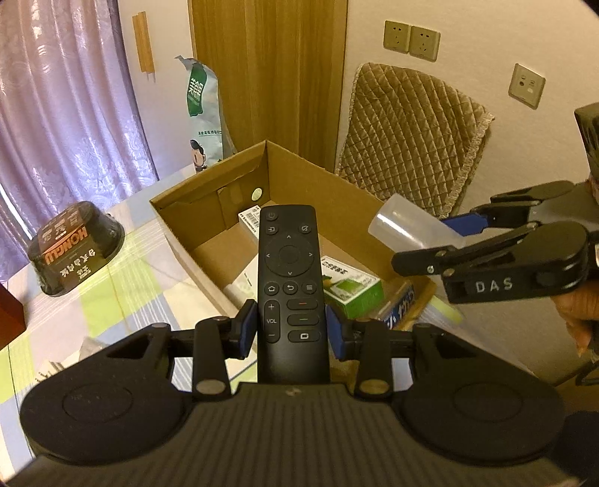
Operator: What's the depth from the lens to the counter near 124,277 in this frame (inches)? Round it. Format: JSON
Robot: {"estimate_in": 16}
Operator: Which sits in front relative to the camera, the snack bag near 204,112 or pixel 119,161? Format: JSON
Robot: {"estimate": "snack bag near 204,112"}
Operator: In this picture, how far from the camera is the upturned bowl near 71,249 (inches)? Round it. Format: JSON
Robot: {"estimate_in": 14}
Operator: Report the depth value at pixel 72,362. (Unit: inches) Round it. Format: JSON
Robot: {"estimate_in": 11}
